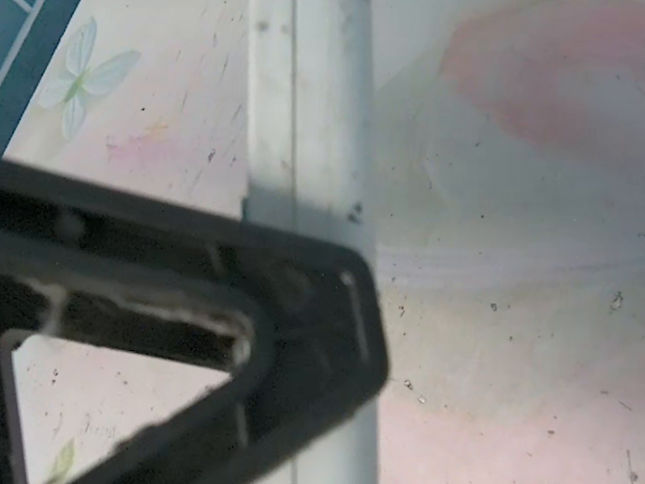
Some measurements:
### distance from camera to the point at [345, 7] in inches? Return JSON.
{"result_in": 3.2}

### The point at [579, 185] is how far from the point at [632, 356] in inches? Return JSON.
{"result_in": 2.9}

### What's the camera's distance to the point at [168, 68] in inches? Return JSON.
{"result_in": 18.6}

